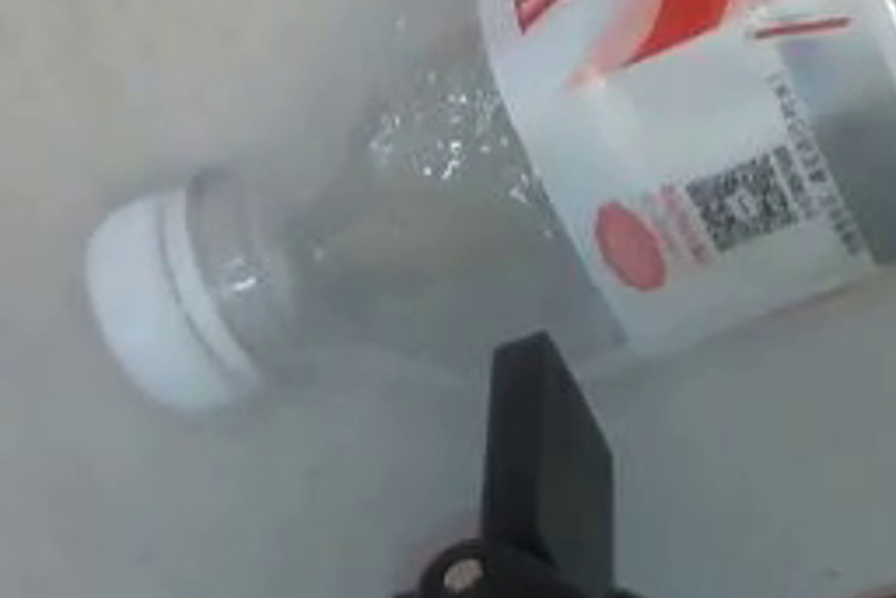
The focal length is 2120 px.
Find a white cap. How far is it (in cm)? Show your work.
Position in the image: (159, 316)
Endpoints: (125, 208), (206, 409)
Size in the image = √((206 − 125)² + (409 − 208)²) = 217 px
Actual size ≈ 3.0 cm
Distance from the camera = focal length × actual size / size in the image = 2120 × 3.0 / 217 = 29.3 cm
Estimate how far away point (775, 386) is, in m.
0.360
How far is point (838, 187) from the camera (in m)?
0.266
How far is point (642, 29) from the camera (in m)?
0.258
